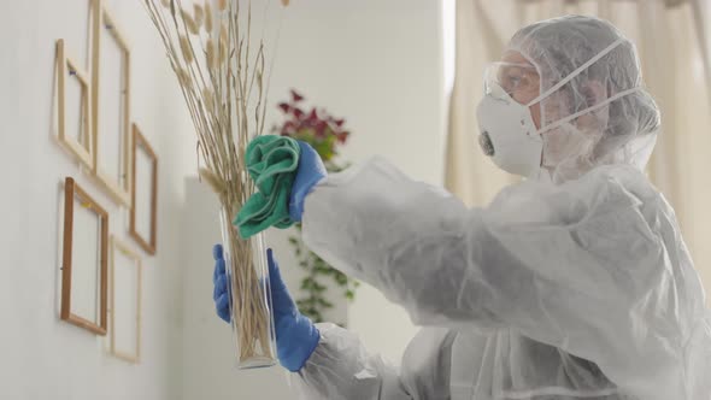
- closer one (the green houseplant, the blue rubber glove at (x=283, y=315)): the blue rubber glove
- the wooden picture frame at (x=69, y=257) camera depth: 2.5 m
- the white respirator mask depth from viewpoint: 2.3 m
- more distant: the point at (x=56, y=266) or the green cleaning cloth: the point at (x=56, y=266)
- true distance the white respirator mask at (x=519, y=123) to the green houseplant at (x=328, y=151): 1.3 m
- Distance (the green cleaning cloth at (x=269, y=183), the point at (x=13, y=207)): 0.4 m
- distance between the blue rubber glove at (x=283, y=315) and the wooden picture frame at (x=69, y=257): 0.4 m
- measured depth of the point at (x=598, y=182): 2.1 m
